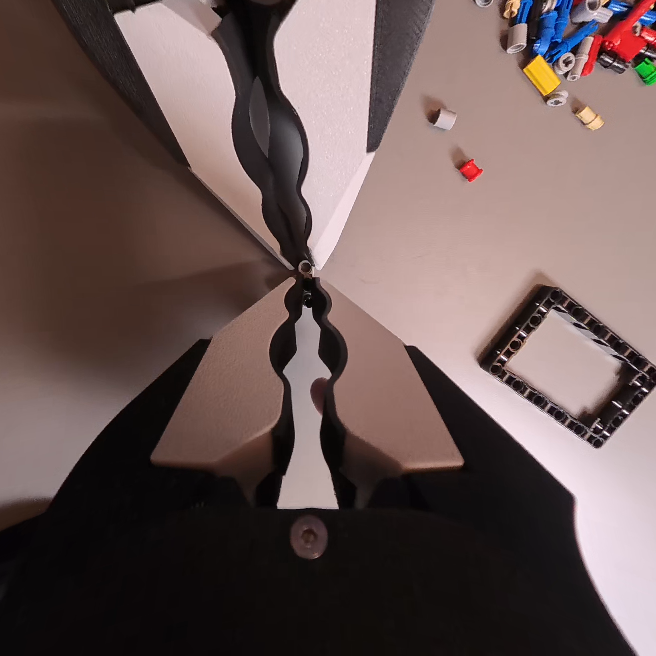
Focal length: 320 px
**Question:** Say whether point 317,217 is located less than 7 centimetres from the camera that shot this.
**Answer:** no

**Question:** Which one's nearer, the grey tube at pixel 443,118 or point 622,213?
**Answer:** the grey tube at pixel 443,118

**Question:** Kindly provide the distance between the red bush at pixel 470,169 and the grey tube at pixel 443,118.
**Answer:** 2.6 centimetres

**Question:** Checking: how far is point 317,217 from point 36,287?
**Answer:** 14.1 centimetres

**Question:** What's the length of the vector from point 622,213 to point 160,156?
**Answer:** 23.3 centimetres

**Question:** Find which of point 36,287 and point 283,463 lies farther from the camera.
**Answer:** point 36,287

